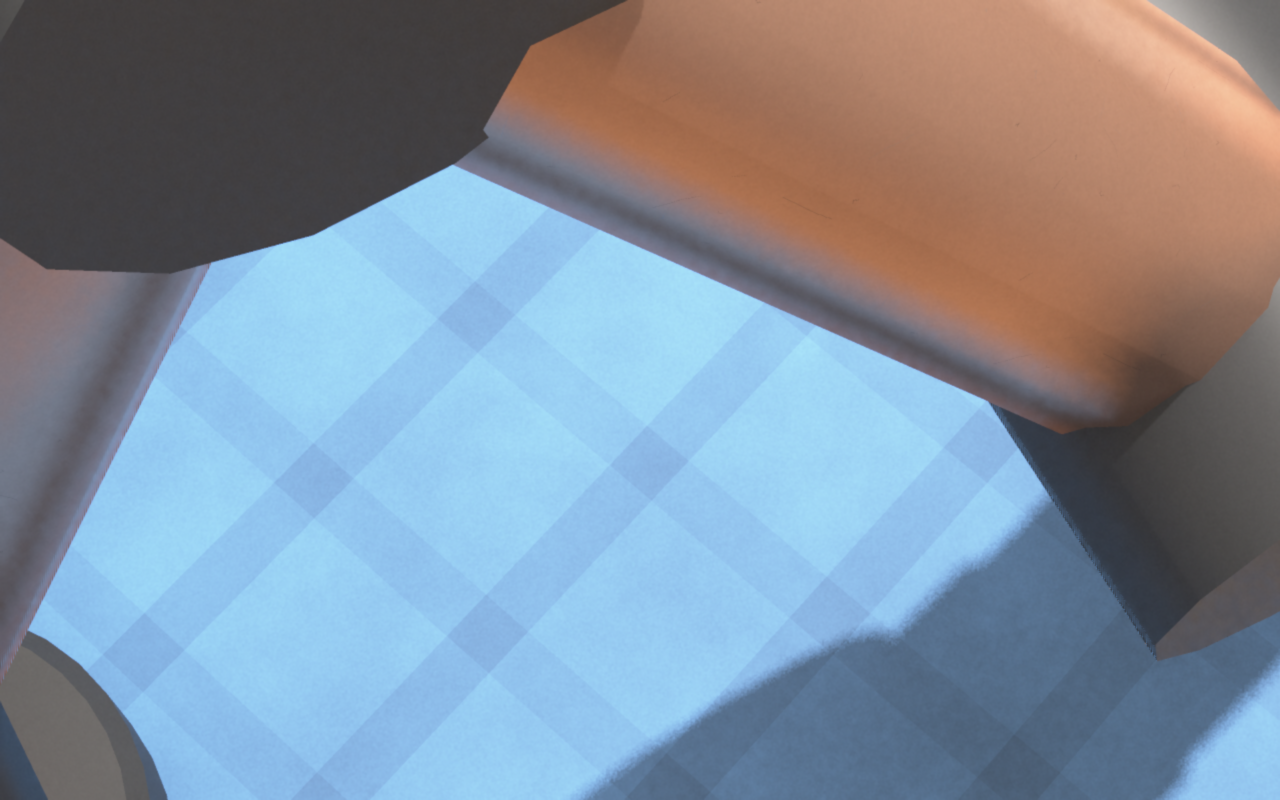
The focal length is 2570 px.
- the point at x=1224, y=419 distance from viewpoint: 13.7 inches
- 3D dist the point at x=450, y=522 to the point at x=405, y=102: 12.5 inches
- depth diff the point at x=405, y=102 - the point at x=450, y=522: -12.2 inches
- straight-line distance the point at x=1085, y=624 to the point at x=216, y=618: 7.5 inches
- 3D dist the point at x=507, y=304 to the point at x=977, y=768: 5.9 inches
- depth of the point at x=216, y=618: 22.1 inches
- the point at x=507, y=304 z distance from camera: 23.2 inches
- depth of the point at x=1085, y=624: 22.1 inches
